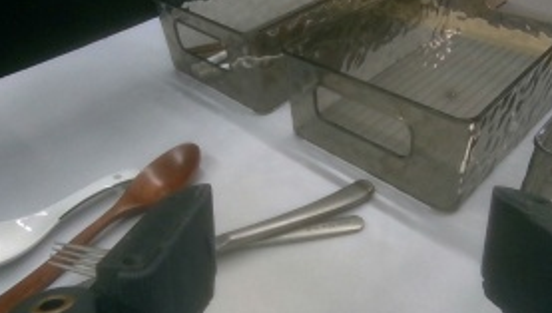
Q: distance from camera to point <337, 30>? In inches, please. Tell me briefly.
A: Somewhere near 14.0 in.
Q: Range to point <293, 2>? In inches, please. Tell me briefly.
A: 22.3 in, roughly.
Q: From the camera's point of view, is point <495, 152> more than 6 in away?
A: Yep
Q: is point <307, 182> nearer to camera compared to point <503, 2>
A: Yep
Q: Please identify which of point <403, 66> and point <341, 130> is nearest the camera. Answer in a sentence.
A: The closer one is point <341, 130>.
